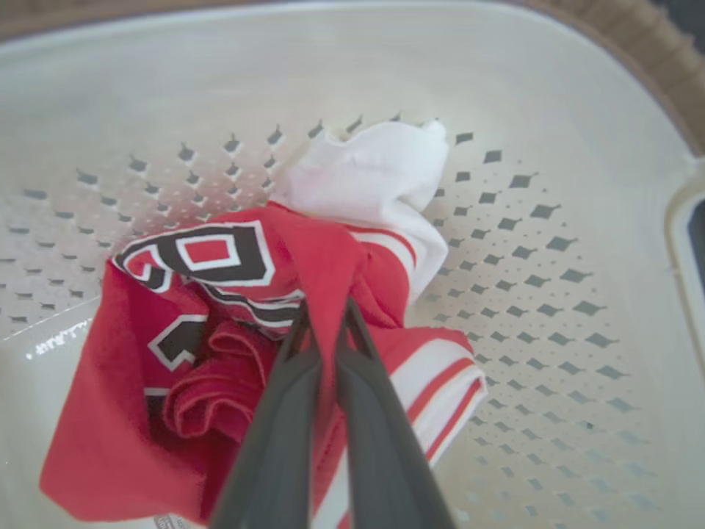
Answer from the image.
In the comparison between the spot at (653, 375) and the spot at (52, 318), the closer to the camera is the spot at (653, 375).
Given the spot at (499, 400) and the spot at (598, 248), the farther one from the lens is the spot at (499, 400).
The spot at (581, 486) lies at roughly 13.7 centimeters from the camera.
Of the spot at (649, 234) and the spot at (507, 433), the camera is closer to the spot at (649, 234).
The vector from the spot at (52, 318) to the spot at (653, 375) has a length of 22.3 centimeters.
